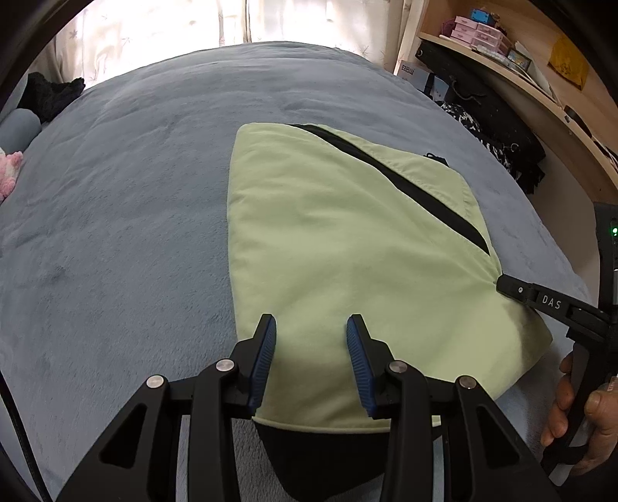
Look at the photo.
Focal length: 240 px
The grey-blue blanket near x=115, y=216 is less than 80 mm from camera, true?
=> Nope
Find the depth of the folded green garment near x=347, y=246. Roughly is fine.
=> 150 mm
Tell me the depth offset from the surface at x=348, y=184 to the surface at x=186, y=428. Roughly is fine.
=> -76 mm
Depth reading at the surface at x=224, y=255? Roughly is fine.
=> 188 mm
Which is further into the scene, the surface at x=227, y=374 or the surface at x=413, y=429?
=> The surface at x=227, y=374
